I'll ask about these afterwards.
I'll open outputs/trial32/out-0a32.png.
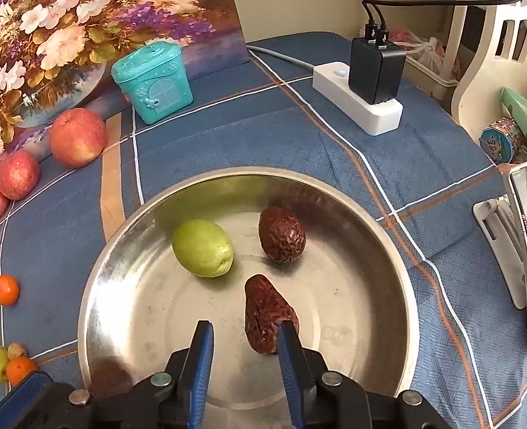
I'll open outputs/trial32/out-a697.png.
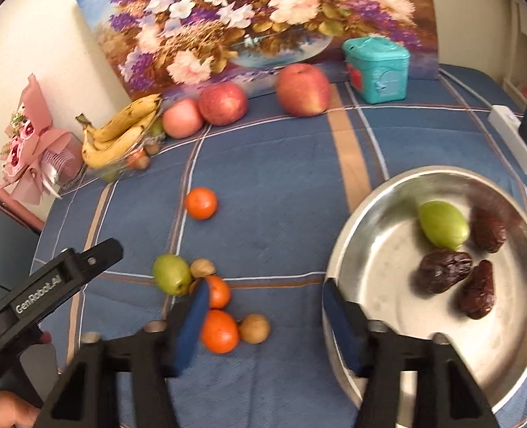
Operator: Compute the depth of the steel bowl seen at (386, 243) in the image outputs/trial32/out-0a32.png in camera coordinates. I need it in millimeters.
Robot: Approximately 161 mm.
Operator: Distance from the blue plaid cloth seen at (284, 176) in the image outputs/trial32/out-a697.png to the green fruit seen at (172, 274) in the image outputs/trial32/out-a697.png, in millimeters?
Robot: Best guess: 151 mm.
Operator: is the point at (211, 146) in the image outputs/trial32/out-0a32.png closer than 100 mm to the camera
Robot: Nope
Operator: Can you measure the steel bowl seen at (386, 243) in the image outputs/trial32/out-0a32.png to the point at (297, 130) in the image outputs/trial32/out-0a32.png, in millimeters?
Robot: Close to 148 mm.
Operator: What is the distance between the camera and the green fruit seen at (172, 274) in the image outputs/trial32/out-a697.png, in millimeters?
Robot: Looks like 197 mm.
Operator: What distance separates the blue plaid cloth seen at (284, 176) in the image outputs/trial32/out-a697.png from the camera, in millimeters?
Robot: The depth is 243 mm.
